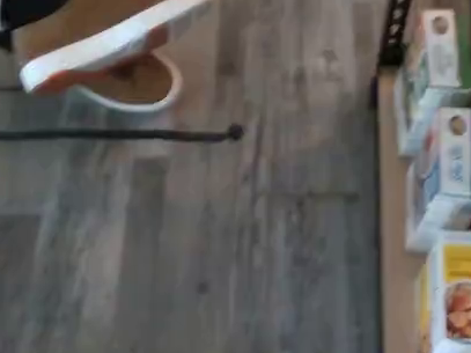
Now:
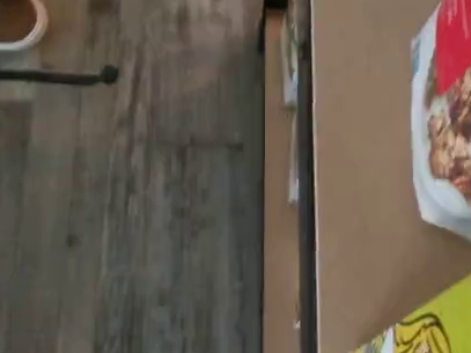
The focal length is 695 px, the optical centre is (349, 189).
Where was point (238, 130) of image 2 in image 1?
[353, 182]
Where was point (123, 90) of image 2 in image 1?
[247, 147]
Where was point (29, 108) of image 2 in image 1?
[164, 164]
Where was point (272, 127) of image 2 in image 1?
[388, 178]
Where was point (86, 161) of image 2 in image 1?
[214, 212]
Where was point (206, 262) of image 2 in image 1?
[326, 308]
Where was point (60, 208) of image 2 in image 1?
[191, 256]
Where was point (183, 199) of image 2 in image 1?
[303, 248]
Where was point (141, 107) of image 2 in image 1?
[263, 161]
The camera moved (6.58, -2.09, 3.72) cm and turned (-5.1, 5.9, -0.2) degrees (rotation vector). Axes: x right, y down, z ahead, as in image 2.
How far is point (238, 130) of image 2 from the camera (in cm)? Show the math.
In image 1: (353, 182)
Lens distortion: small
With the camera's turn undone = (353, 182) rotated by (5.1, -5.9, 0.2) degrees = (281, 120)
Disparity in x = 281 - 238 = 43 px
Pixels from centre = 281 - 349 = -68 px
Depth = (focal length * move right - pixels from centre * move ahead) / disparity = (695 * 6.58 - (-68) * 3.72) / 43 = (4573.1 - (-252.96)) / 43 = 4826.06 / 43 = 112.2 cm
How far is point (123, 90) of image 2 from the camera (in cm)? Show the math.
In image 1: (247, 147)
Lens distortion: small
With the camera's turn undone = (247, 147) rotated by (5.1, -5.9, 0.2) degrees = (171, 82)
Disparity in x = 171 - 123 = 48 px
Pixels from centre = 171 - 349 = -178 px
Depth = (focal length * move right - pixels from centre * move ahead) / disparity = (695 * 6.58 - (-178) * 3.72) / 48 = (4573.1 - (-662.16)) / 48 = 5235.26 / 48 = 109.1 cm
